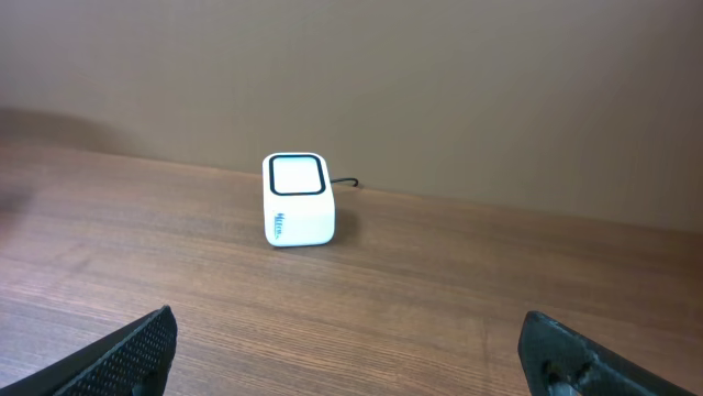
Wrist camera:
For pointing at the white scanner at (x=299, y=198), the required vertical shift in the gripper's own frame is down.
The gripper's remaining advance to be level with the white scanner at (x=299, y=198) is 33.6 centimetres.
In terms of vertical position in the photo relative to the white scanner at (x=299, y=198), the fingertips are further down.
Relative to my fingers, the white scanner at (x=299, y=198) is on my left.
